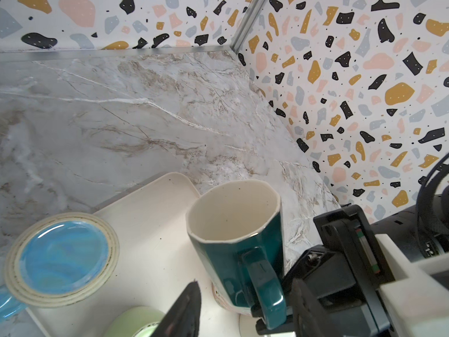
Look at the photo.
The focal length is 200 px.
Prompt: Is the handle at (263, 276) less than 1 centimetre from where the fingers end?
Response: No.

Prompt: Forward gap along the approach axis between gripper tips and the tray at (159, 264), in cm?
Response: That'd be 18.1 centimetres.

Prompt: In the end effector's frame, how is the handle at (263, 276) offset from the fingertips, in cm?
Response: Using the gripper's own axes, the move from the fingertips to the handle at (263, 276) is 1.1 centimetres to the right, 2.0 centimetres down and 2.6 centimetres forward.

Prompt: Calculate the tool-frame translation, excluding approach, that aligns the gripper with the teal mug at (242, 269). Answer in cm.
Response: It's 0.2 centimetres to the left and 3.0 centimetres down in the gripper's frame.

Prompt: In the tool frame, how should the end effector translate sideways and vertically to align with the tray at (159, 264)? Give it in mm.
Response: To center the tray at (159, 264) on the tool axis, the gripper moves 147 millimetres to the left and 179 millimetres down.

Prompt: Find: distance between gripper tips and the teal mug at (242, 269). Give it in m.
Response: 0.050 metres away.

